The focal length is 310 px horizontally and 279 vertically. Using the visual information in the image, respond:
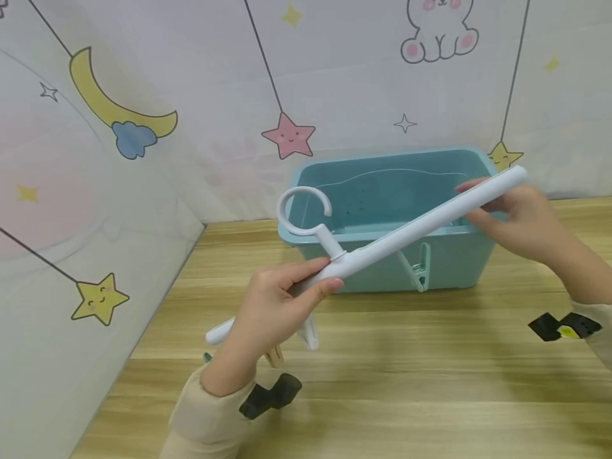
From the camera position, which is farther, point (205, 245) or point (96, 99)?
point (205, 245)

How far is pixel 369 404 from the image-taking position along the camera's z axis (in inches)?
15.57

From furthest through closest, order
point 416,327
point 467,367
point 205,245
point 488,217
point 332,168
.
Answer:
point 205,245
point 332,168
point 416,327
point 467,367
point 488,217

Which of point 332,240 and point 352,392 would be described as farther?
point 352,392

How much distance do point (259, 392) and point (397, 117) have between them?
49.9cm

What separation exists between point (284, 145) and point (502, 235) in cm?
45.0

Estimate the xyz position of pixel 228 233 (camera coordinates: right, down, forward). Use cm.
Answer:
(-17.4, 0.9, 73.5)

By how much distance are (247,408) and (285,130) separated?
1.631 ft

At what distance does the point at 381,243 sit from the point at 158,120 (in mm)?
515

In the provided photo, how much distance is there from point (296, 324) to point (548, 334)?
0.879ft

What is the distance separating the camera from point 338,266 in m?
0.308

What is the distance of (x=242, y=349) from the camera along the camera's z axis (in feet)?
0.919

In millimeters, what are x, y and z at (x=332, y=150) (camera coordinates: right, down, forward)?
(51, -171, 604)

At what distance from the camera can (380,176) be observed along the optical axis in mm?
565

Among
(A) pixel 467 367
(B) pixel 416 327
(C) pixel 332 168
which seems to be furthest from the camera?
(C) pixel 332 168

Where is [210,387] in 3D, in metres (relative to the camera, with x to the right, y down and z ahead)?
(-0.084, 0.154, 0.288)

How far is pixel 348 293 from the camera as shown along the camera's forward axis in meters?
0.533

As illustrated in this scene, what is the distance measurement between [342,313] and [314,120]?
1.261 ft

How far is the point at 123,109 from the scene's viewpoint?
58.5 cm

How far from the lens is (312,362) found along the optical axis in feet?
1.491

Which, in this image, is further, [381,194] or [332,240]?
[381,194]

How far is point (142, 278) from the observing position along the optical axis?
1.940ft

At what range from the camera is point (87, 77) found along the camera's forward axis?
549mm
